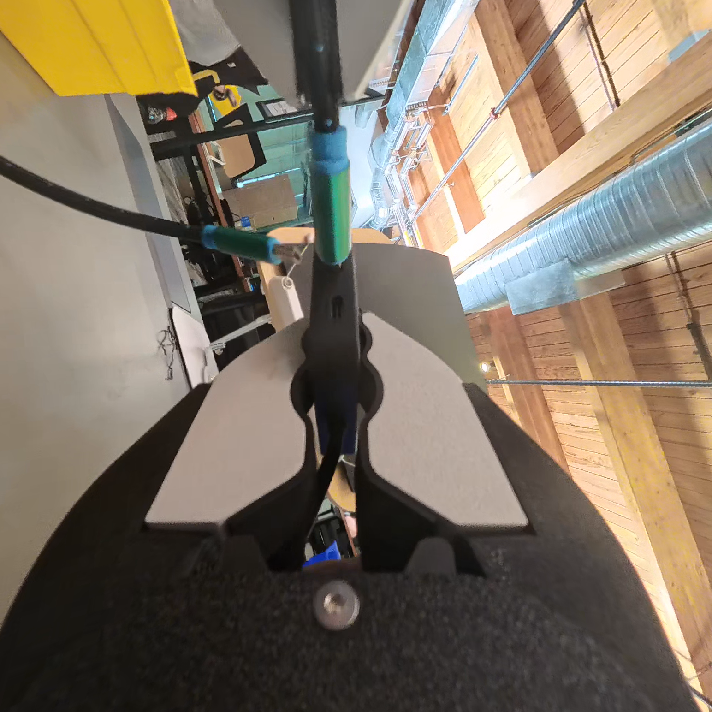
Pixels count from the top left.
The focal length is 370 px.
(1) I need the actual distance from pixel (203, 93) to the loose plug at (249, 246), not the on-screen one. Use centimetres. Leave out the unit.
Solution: 141.7
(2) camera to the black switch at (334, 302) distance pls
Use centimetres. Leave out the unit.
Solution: 10.3
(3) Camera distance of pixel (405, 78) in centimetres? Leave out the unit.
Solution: 388.9
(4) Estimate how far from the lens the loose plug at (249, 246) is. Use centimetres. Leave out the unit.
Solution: 11.6
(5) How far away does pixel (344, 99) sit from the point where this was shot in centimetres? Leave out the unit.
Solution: 8.2
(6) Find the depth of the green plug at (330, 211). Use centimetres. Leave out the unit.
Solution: 9.3
